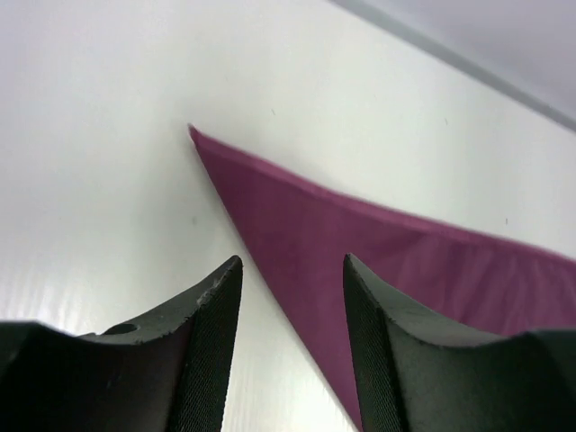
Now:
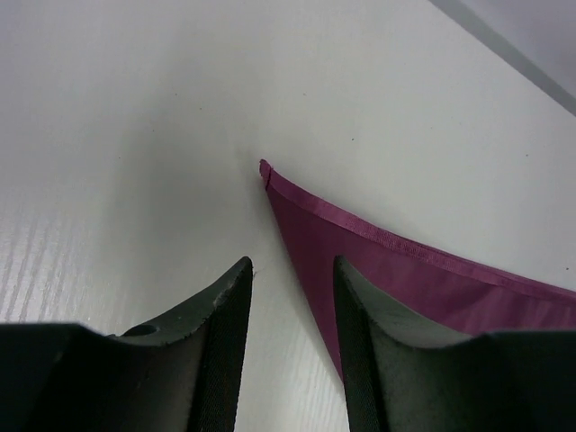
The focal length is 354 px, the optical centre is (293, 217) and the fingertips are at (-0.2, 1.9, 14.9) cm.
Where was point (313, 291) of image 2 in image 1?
[257, 243]
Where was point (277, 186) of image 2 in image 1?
[207, 145]
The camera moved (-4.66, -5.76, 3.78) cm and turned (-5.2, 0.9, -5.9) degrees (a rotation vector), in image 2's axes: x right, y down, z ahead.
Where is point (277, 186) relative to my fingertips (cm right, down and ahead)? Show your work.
Match in image 1: (207, 145)
Lens distortion: small
Without the rotation = (207, 145) rotated by (5.2, -0.9, 5.9) degrees = (209, 101)
Parallax in y = 101 − 186 = -85 px
Pixels from centre = 101 − 217 = -116 px
Depth = (focal length × move down − pixels from centre × move ahead) / parallax = (354 × (-5.76) − (-116) × 3.78) / (-85) = (-2039.04 − (-438.48)) / (-85) = -1600.56 / (-85) = 18.8 cm
Right of the camera = (x − centre x) × depth / focal length = (277 − 293) × 18.8 / 354 = -0.8 cm
Down from the camera = (y − centre y) × depth / focal length = (186 − 217) × 18.8 / 354 = -1.6 cm
Offset = (right, down, depth) − fingertips = (-0.8, -1.6, 18.8) − (-0.2, 1.9, 14.9) = (-0.6, -3.5, 3.9) cm
Between the fingers? no
